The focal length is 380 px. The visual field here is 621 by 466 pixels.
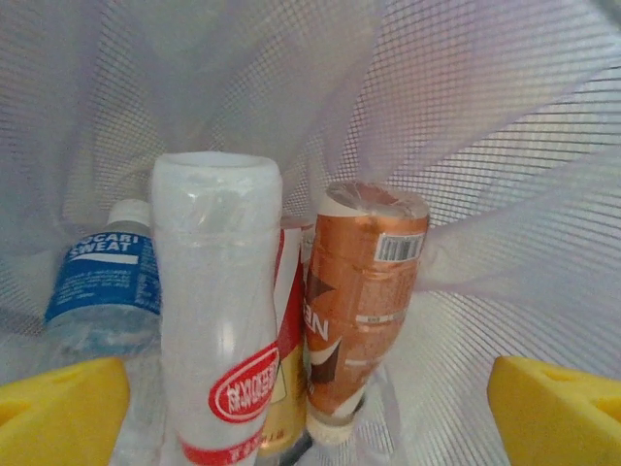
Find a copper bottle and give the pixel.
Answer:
[359, 301]

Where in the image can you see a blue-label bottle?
[101, 282]

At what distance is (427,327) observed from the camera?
20.9cm

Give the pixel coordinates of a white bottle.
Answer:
(218, 320)

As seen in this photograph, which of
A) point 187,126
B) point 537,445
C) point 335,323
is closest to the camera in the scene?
point 537,445

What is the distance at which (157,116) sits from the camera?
19.7cm

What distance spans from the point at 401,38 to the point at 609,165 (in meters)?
0.089

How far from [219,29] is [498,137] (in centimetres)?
12.4

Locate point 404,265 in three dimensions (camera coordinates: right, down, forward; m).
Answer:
(0.046, 0.015, 0.178)

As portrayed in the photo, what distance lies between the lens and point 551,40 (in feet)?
0.407

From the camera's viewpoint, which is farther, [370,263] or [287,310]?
[287,310]

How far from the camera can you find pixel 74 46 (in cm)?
13.6

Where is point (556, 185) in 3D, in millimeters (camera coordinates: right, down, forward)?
(97, -19, 145)

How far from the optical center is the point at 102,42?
142 millimetres

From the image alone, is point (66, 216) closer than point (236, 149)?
Yes

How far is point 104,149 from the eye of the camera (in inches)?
7.56

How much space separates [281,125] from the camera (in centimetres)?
22.0

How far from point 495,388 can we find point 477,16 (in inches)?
4.69

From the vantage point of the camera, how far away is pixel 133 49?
15.3 cm

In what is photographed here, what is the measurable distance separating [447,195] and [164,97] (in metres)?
0.146
